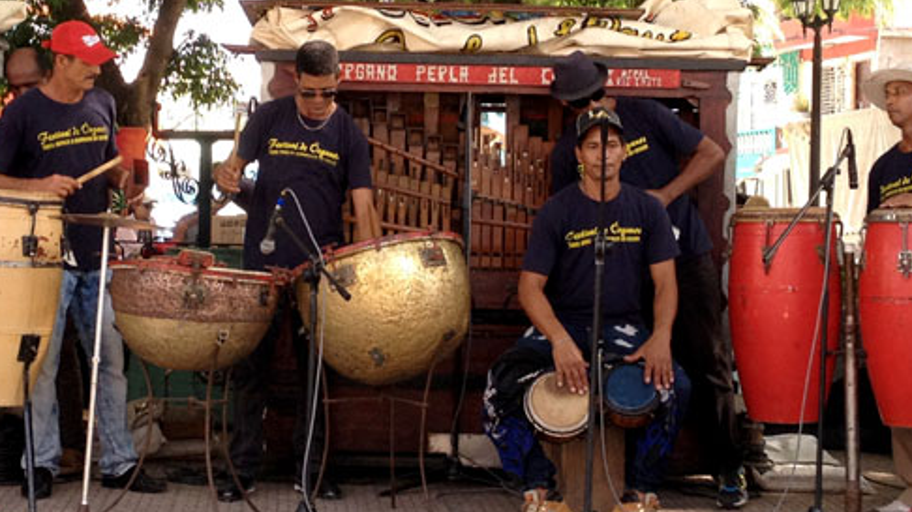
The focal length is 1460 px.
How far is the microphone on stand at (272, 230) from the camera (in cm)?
527.0
